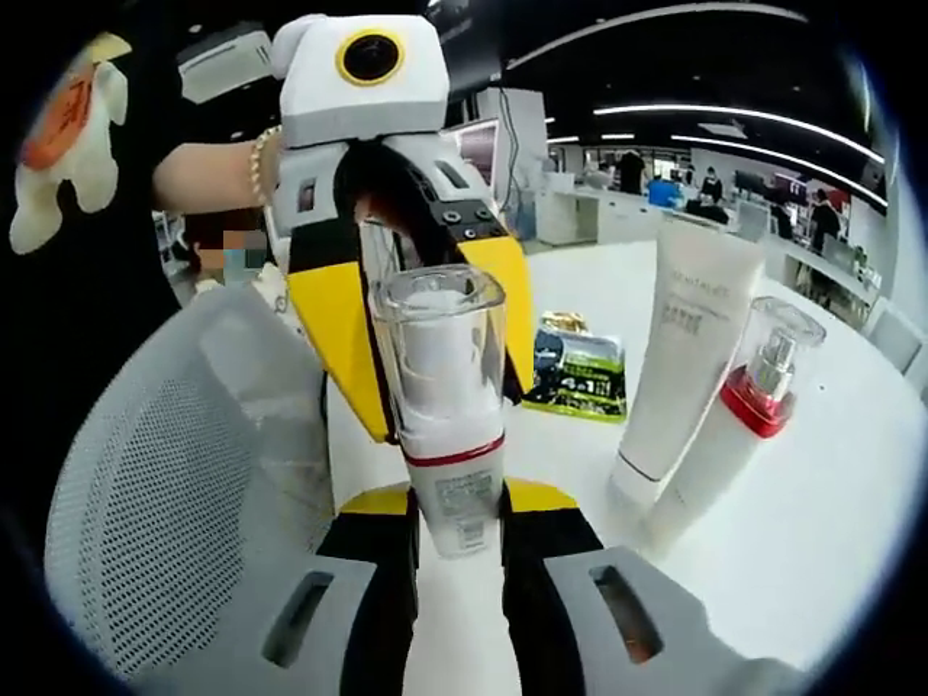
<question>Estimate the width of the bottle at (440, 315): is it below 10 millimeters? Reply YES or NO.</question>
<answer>NO</answer>
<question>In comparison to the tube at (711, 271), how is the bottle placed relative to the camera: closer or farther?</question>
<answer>closer</answer>
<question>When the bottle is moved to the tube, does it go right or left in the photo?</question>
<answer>right</answer>
